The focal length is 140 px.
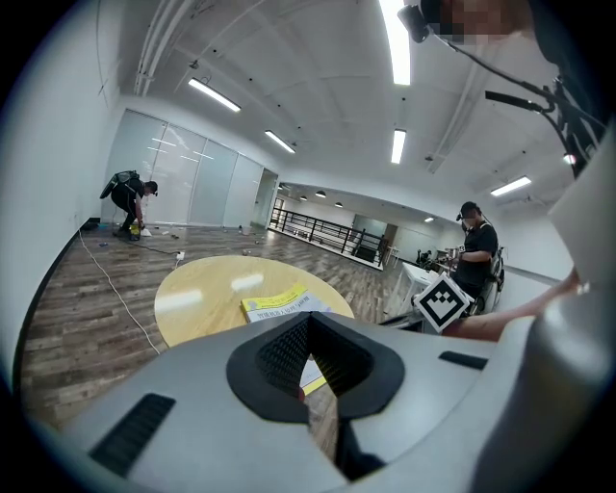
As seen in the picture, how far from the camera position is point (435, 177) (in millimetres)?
3424

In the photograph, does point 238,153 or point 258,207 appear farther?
point 258,207

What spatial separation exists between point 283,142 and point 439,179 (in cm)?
483.1

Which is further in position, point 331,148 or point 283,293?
point 331,148

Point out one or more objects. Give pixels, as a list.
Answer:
- person (473, 253)

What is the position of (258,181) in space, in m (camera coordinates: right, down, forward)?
(-1.819, -2.275, 4.880)

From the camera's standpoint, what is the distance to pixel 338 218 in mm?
5809

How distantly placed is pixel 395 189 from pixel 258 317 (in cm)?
505.4

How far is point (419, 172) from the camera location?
3.629 meters

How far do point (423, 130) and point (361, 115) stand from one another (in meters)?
1.501

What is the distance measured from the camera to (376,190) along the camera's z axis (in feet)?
14.040

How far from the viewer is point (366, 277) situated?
321.2 centimetres

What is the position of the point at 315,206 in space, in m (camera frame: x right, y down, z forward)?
(0.269, -1.582, 5.970)

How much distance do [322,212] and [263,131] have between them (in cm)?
377.8

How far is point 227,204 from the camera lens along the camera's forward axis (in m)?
4.156

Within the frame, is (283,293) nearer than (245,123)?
Yes

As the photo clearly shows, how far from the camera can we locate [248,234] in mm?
4241

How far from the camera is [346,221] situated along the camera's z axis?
570.4cm
